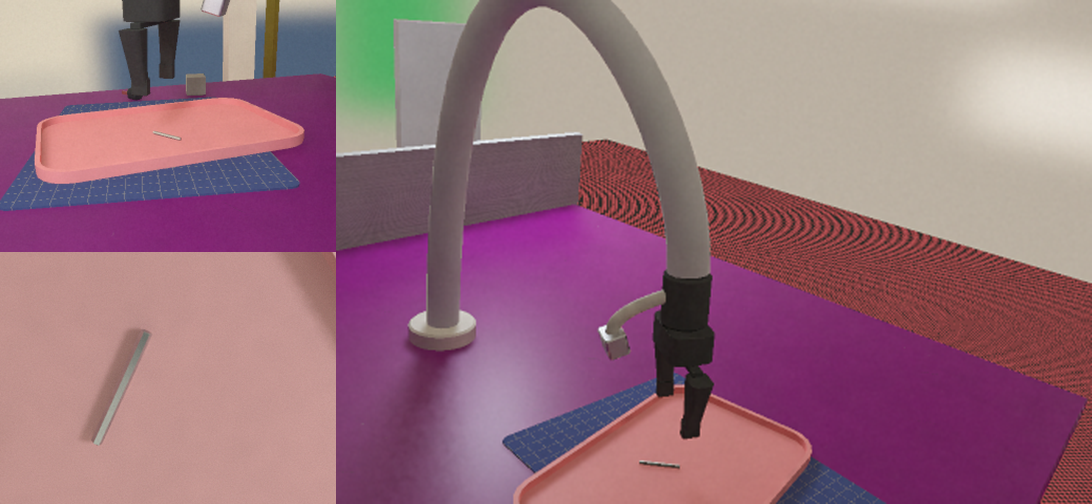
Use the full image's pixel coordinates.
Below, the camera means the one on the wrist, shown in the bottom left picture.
how far between pixel (x=214, y=464) and the tray at (x=27, y=327)
=> Around 8.5 cm, point to point.
What's the z-distance of the tray at (x=27, y=327) from the camera?
=> Close to 14.6 cm.
Camera distance of pixel (x=122, y=483)?
=> Depth: 17.0 cm.
Estimate how far from the lens pixel (x=1, y=464) is.
=> It's about 16.3 cm away.
What's the distance between pixel (x=21, y=362) and pixel (x=122, y=483)?
=> Best guess: 6.0 cm.
is pixel (x=194, y=303) more distant from the lens than pixel (x=214, y=464)
True or false?
=> false
Depth reading at pixel (x=74, y=444)?
=> Roughly 16.2 cm from the viewpoint.
